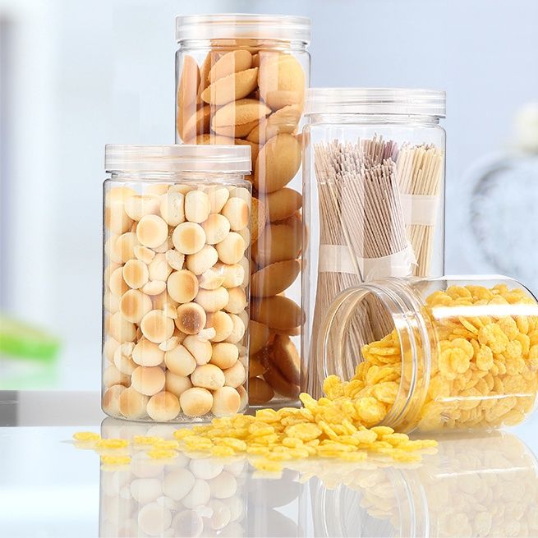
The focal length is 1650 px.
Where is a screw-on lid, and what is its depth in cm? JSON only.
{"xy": [179, 158], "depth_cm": 97.3}
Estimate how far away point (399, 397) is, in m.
0.94
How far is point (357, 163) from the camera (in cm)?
100.3
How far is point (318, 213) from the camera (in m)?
1.02
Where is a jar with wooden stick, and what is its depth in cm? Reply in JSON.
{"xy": [368, 197], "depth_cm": 99.6}
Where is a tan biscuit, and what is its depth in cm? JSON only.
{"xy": [186, 91], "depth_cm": 104.2}
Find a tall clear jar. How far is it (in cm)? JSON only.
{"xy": [264, 119], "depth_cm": 103.0}
